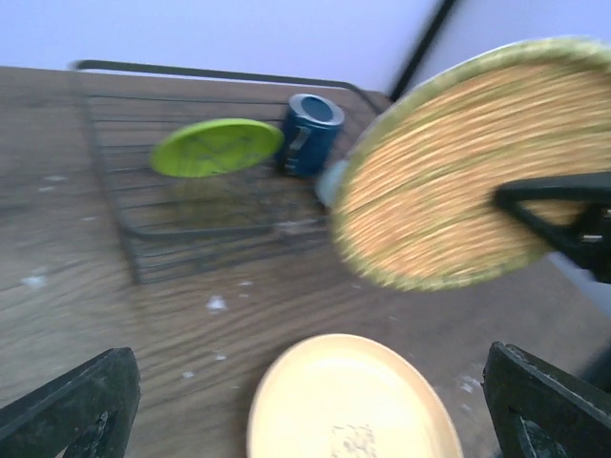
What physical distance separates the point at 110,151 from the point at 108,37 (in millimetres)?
205

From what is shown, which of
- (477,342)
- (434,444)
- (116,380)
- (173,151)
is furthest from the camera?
(477,342)

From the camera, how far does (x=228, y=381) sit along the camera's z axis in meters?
0.337

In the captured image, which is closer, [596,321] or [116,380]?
[116,380]

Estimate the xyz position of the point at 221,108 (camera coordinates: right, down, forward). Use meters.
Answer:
(-0.148, -0.210, 0.632)

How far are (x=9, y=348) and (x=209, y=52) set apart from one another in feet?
1.768

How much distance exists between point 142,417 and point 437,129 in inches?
11.82

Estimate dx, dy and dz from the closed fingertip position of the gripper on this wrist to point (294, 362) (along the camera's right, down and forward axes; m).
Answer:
(-0.014, 0.084, 0.246)

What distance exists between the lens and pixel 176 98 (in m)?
0.603

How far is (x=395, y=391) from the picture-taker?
1.197 feet

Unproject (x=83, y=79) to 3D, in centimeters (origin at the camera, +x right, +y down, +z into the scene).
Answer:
(-33.8, -22.9, 55.4)

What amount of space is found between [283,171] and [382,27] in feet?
1.510

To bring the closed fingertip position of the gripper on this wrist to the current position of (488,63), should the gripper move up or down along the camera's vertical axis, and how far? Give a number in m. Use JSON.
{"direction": "up", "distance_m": 0.110}

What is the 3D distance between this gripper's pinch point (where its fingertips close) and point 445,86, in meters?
0.144

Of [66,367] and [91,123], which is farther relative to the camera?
[91,123]

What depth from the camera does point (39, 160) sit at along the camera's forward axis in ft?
1.396

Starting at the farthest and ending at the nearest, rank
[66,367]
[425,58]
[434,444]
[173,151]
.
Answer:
[425,58] → [173,151] → [434,444] → [66,367]

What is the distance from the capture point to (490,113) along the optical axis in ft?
0.642

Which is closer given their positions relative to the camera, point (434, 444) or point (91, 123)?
point (434, 444)

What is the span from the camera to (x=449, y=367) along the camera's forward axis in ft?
1.420

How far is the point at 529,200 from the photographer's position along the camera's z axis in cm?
23.4

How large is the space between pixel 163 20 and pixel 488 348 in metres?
0.663

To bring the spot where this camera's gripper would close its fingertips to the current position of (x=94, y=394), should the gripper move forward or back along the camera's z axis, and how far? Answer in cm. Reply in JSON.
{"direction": "back", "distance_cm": 1.9}

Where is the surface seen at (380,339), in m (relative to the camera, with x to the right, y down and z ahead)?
(0.081, 0.122, 0.427)

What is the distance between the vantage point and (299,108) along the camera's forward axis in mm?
500

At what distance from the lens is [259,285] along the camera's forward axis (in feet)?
1.371

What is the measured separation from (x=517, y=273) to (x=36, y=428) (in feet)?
2.209
